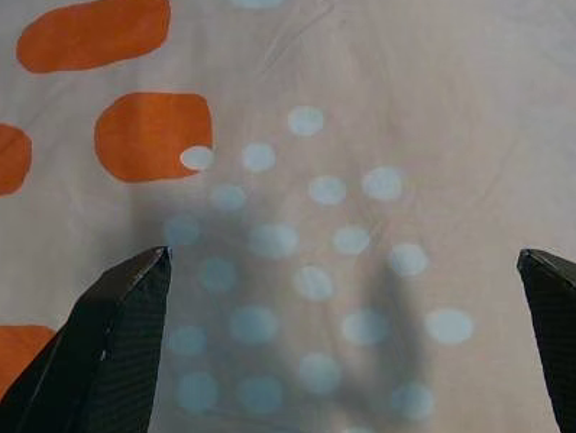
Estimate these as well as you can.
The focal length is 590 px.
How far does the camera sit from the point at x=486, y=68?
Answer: Approximately 0.224m.
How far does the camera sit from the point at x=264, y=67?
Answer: Approximately 0.236m.
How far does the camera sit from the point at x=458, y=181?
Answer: Approximately 0.208m.
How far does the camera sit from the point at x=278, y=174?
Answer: Approximately 0.216m.
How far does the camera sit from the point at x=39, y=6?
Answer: Approximately 0.286m.
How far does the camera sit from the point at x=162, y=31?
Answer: Approximately 0.255m.
